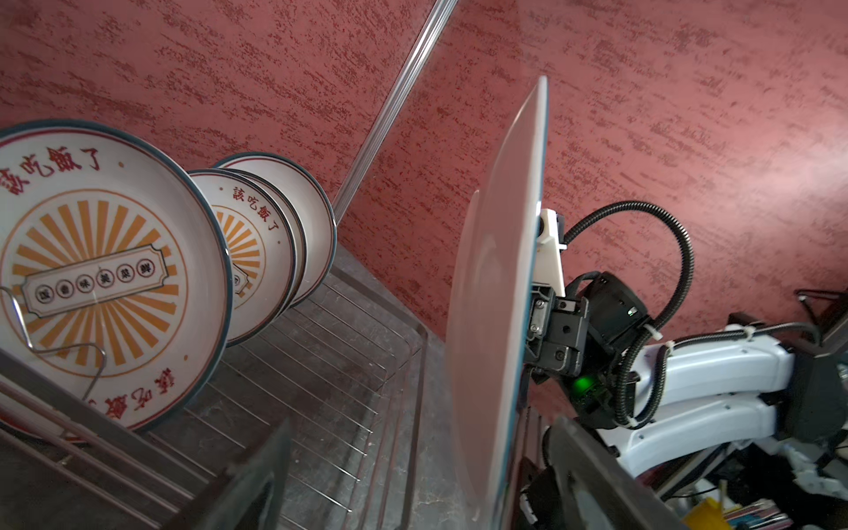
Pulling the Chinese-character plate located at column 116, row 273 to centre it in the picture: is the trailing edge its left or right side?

Left.

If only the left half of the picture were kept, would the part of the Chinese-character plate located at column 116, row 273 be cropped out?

No.

